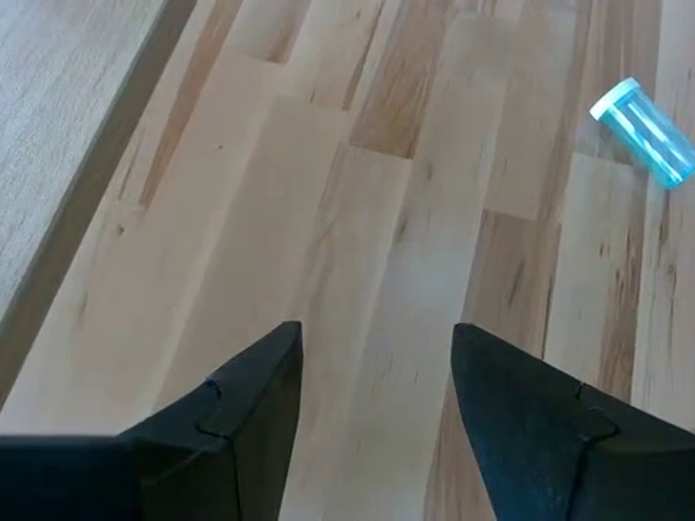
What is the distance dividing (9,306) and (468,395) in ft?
0.317

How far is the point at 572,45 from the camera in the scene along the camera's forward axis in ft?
0.976

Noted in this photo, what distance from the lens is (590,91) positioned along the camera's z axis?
0.939ft

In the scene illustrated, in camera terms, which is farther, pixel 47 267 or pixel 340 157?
pixel 340 157

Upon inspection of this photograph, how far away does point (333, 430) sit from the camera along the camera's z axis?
0.738 feet

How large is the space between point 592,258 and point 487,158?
80mm

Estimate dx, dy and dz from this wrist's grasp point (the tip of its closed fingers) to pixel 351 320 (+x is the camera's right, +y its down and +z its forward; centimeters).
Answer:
(-0.7, 1.1, 13.2)

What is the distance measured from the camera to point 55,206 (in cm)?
10.3

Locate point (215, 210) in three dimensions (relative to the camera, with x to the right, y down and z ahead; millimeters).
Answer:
(-74, -28, 260)

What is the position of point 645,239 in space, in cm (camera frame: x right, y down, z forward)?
(16.3, -1.1, 25.6)

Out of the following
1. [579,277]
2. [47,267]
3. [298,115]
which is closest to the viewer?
[47,267]

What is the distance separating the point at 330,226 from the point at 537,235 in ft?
0.371

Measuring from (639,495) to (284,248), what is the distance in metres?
0.215

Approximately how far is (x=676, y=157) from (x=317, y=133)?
0.651 ft

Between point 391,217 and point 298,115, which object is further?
point 298,115

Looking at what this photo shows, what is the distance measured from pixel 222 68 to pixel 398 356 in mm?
204

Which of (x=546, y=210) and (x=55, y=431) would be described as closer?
(x=55, y=431)

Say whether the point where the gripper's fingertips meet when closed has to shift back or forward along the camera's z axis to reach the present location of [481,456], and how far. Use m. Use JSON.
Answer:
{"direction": "back", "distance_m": 0.019}

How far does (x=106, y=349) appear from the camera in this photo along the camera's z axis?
23.6 cm

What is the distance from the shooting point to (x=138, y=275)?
248 mm

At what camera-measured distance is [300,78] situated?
0.288m

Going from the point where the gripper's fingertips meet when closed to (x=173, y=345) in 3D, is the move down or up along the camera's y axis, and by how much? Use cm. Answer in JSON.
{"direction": "down", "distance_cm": 2.3}

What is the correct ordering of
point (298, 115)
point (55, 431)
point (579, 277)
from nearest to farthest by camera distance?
point (55, 431)
point (579, 277)
point (298, 115)

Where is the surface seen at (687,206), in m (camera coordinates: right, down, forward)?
(0.190, -0.030, 0.262)

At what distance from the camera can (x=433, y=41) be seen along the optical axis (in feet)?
0.977

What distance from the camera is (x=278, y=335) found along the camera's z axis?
9.6 centimetres

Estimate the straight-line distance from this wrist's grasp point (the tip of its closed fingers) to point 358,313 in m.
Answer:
0.133
